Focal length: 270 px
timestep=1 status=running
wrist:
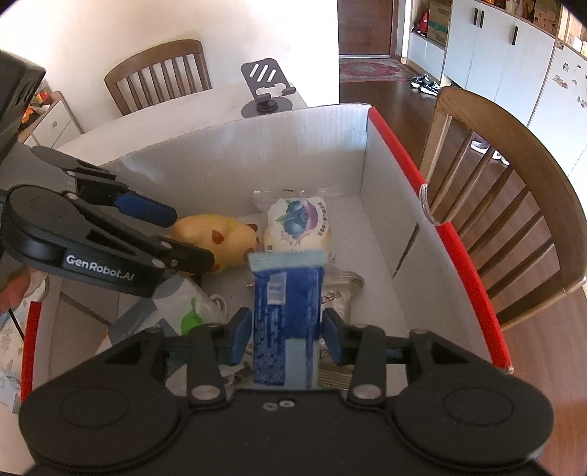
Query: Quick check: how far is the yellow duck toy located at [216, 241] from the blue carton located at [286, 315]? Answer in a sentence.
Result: The direct distance between the yellow duck toy located at [216, 241] and the blue carton located at [286, 315] works out to 9.0 centimetres.
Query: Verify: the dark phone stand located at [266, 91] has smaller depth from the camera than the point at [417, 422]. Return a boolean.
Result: false
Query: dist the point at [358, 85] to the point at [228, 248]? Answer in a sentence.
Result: Measured in 3D, the distance from the point at [358, 85] to the point at [228, 248] is 224.2 centimetres.
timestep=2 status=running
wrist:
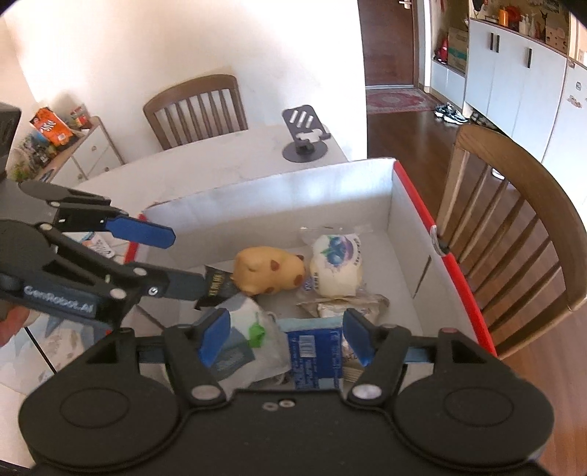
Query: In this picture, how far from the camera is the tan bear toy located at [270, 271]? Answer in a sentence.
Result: The estimated depth of the tan bear toy located at [270, 271] from the camera is 25.4 centimetres.
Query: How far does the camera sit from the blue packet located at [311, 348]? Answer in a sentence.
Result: The blue packet located at [311, 348] is at a depth of 20.1 centimetres.
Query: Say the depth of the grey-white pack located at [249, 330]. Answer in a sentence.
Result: The camera is separated from the grey-white pack located at [249, 330] by 20.4 centimetres.
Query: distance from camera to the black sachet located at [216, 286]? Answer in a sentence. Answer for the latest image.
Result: The black sachet located at [216, 286] appears at a camera distance of 28.1 centimetres.
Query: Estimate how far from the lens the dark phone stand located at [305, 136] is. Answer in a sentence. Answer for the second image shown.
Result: The dark phone stand located at [305, 136] lies at roughly 41.6 centimetres from the camera.
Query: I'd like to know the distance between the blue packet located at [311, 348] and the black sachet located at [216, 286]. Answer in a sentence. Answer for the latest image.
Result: The segment joining the blue packet located at [311, 348] and the black sachet located at [216, 286] has a length of 12.9 centimetres.
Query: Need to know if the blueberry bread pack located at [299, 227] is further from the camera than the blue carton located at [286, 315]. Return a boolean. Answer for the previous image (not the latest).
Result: true
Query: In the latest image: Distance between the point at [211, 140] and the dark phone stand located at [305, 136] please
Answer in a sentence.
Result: The vector from the point at [211, 140] to the dark phone stand located at [305, 136] has a length of 26.7 centimetres.
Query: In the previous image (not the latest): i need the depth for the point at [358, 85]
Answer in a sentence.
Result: The point at [358, 85] sits 188.5 centimetres from the camera.
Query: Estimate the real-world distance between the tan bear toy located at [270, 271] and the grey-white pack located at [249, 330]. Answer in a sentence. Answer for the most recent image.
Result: The distance separating the tan bear toy located at [270, 271] and the grey-white pack located at [249, 330] is roughly 6.6 centimetres.
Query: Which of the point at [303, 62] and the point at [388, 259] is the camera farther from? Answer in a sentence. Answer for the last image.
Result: Out of the point at [303, 62] and the point at [388, 259], the one further from the camera is the point at [303, 62].
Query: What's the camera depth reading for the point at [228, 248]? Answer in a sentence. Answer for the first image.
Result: The camera sees the point at [228, 248] at a depth of 20.5 centimetres.
